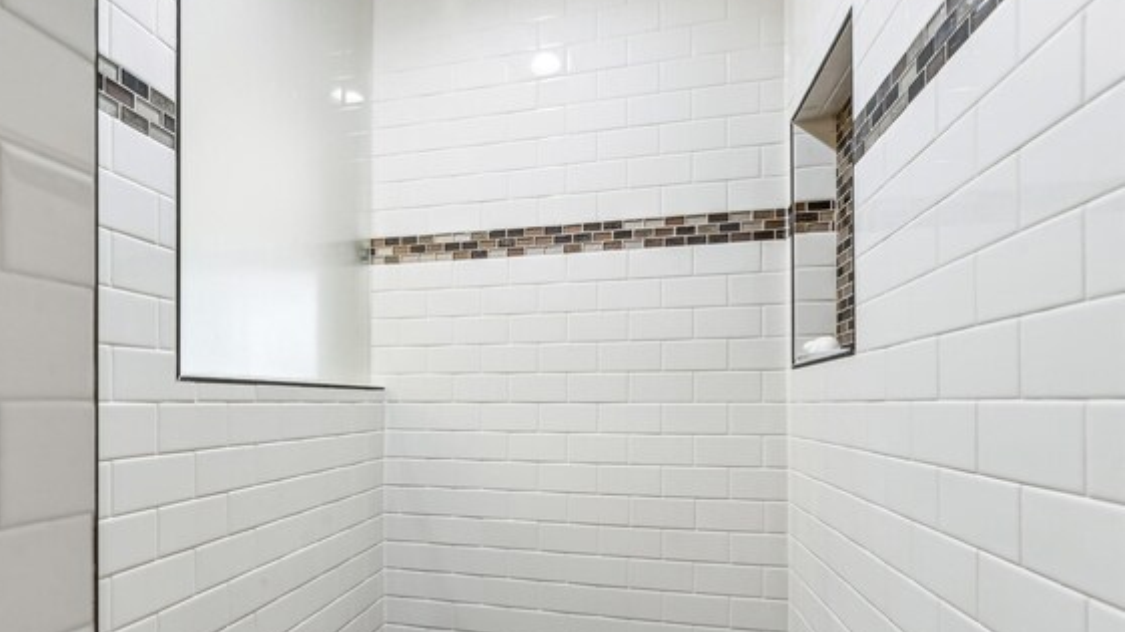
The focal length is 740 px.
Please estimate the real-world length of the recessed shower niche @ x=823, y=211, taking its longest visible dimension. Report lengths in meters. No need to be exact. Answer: The longest measurement of the recessed shower niche @ x=823, y=211 is around 0.6 m.
